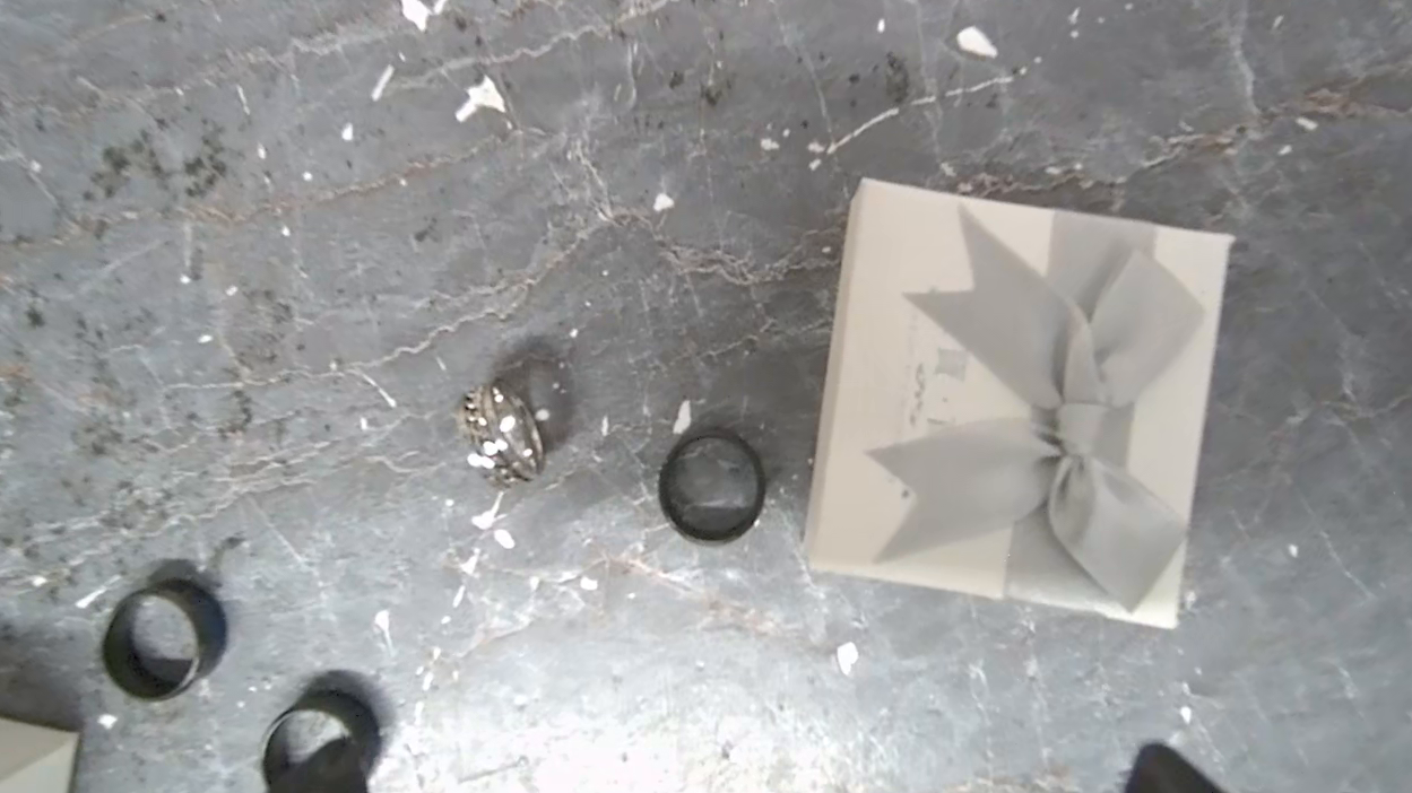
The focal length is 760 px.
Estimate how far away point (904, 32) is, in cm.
17.2
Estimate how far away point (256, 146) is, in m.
0.172
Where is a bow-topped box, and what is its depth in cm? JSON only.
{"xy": [1015, 402], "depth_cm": 15.2}
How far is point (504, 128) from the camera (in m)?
0.172
